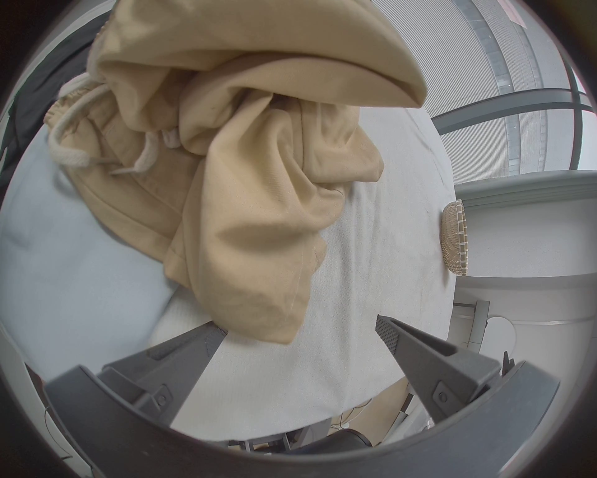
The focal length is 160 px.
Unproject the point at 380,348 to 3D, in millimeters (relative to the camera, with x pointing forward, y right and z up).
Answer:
(220, 140, -184)

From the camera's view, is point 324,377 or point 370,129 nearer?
point 324,377

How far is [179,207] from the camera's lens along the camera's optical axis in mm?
83

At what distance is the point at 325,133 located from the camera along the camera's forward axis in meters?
0.101

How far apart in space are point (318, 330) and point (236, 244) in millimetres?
136

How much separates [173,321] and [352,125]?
212mm

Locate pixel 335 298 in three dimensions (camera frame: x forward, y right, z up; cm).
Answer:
(16.5, 4.0, -6.4)

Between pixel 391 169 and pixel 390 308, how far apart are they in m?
0.244

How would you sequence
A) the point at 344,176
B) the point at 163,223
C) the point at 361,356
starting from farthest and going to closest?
the point at 361,356
the point at 344,176
the point at 163,223

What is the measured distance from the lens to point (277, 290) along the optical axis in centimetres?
8.2

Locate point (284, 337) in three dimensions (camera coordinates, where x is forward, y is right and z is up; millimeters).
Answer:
(96, -8, -65)

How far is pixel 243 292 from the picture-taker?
2.62 inches

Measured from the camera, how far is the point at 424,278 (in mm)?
326

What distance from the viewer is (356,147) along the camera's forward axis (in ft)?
0.460

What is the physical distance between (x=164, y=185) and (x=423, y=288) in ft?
1.603

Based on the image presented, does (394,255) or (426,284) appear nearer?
(394,255)

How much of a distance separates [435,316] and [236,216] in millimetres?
656

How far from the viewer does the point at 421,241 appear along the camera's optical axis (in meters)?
0.319

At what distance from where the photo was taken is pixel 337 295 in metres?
0.167

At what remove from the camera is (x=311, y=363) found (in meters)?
0.145

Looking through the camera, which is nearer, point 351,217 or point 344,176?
point 344,176

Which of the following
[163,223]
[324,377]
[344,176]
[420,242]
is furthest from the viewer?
[420,242]

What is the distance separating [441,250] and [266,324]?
588mm
